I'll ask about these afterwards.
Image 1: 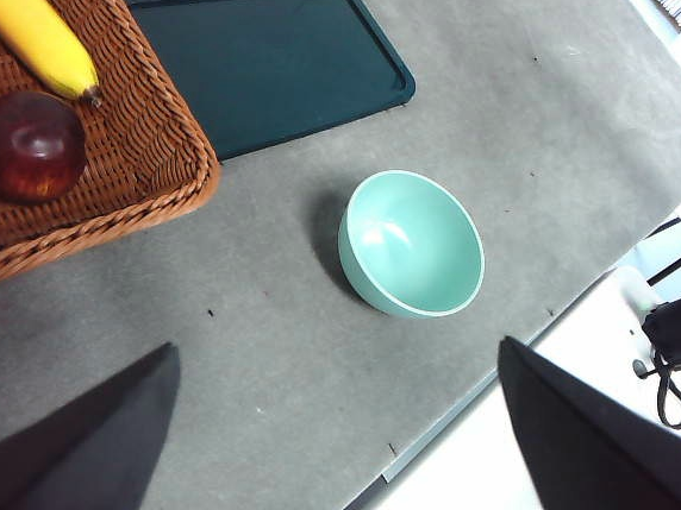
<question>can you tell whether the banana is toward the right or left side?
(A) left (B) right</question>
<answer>A</answer>
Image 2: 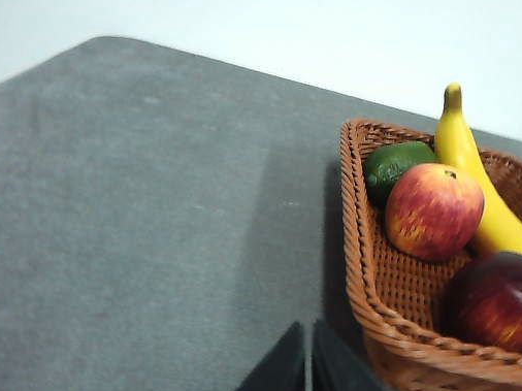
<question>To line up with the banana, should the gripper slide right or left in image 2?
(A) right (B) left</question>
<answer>A</answer>
